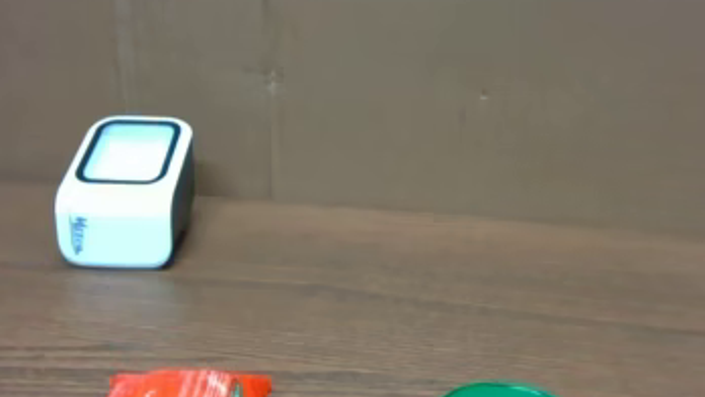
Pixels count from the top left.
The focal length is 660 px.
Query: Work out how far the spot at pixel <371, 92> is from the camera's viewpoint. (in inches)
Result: 23.5 inches.
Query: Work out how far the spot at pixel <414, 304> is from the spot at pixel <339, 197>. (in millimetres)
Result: 191 millimetres.
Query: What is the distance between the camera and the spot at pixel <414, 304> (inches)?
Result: 18.7 inches.
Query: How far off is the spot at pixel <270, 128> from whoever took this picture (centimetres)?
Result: 62.7 centimetres.
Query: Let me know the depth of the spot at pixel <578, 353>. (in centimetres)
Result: 42.0 centimetres.
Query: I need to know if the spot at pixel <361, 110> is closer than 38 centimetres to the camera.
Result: No.
